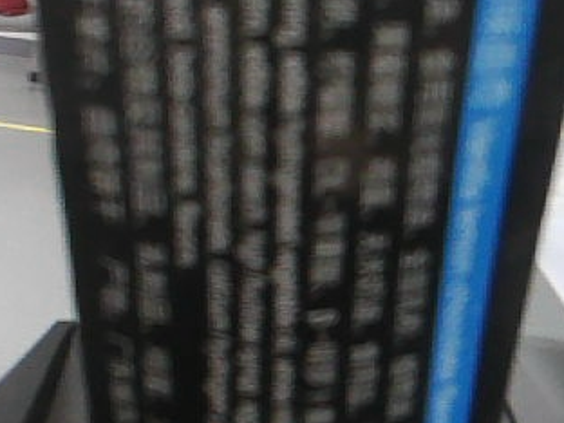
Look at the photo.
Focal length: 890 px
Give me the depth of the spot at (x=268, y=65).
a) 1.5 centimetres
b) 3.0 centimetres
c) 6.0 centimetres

c) 6.0 centimetres

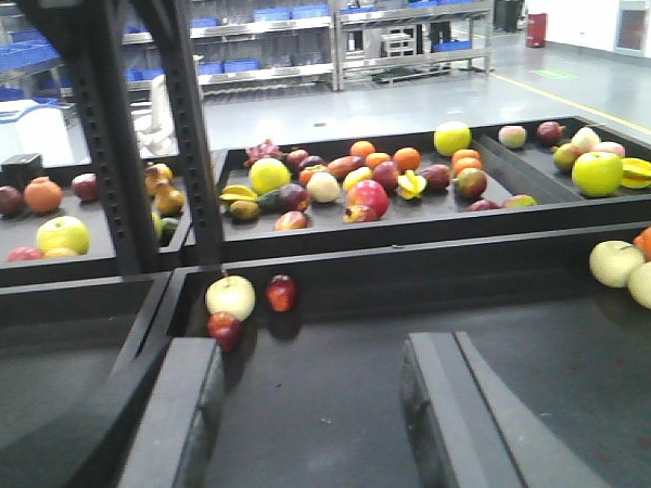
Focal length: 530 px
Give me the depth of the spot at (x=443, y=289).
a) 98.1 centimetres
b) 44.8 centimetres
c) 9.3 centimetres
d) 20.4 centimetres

a) 98.1 centimetres

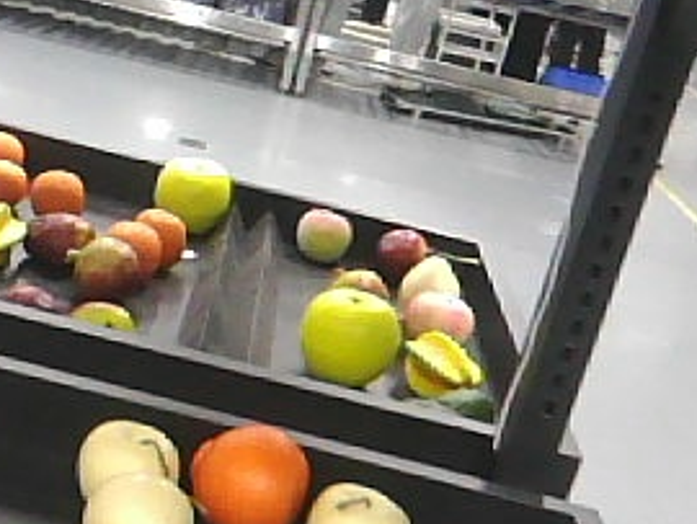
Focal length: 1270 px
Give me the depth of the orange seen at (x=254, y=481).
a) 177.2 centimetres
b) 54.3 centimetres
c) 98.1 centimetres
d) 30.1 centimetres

c) 98.1 centimetres

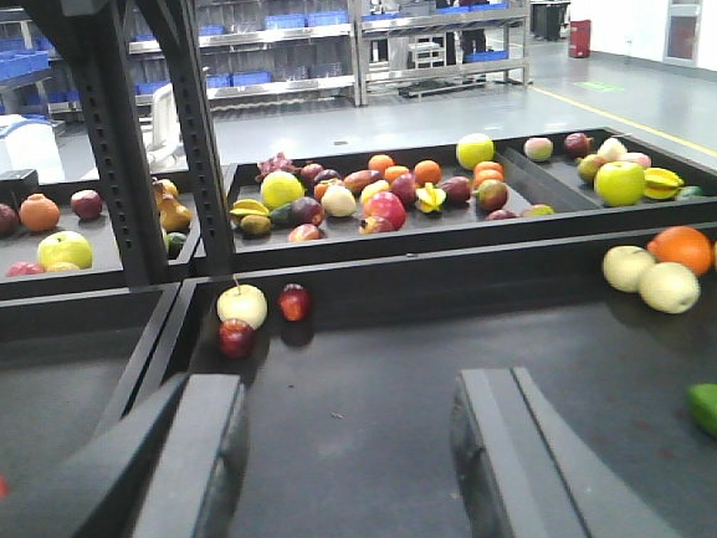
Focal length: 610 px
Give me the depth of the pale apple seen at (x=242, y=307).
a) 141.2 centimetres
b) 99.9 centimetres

b) 99.9 centimetres

